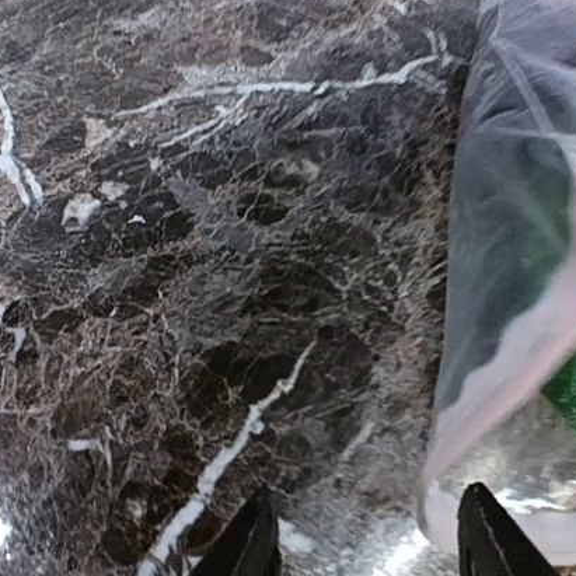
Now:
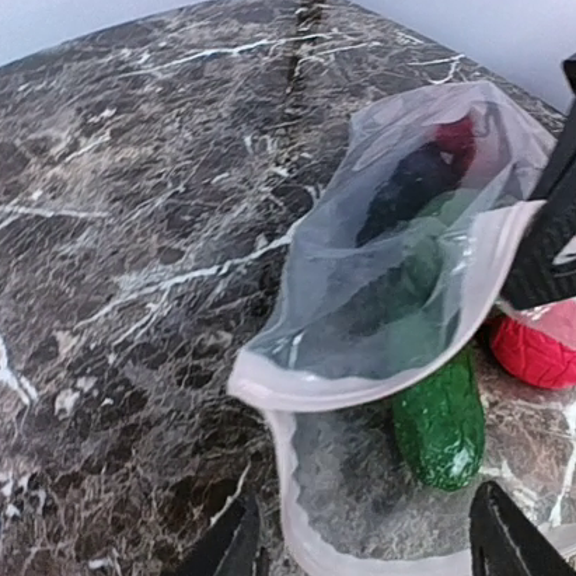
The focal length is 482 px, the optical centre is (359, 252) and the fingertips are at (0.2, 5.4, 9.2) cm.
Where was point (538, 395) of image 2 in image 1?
out of view
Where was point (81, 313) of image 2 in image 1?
[127, 100]
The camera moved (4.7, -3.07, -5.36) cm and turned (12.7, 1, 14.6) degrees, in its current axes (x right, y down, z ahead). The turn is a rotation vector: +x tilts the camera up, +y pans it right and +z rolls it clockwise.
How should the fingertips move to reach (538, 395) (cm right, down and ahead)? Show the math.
Match in image 1: out of view, so can't triangulate
Depth ≈ 27.5 cm
Right of the camera ≈ 11.1 cm
Down from the camera ≈ 8.8 cm
Offset = (right, down, depth) - fingertips = (11.1, 8.8, 27.5) - (0.2, 5.4, 9.2) = (10.9, 3.4, 18.3) cm
Is that point where the fingertips would close? no
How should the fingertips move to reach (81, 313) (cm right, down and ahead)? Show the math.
Match in image 1: (127, 100)
Lens distortion: too large to triangulate
Depth ≈ 23.8 cm
Right of the camera ≈ -15.6 cm
Down from the camera ≈ 3.4 cm
Offset = (right, down, depth) - fingertips = (-15.6, 3.4, 23.8) - (0.2, 5.4, 9.2) = (-15.8, -2.0, 14.6) cm
Is that point where the fingertips would close? no
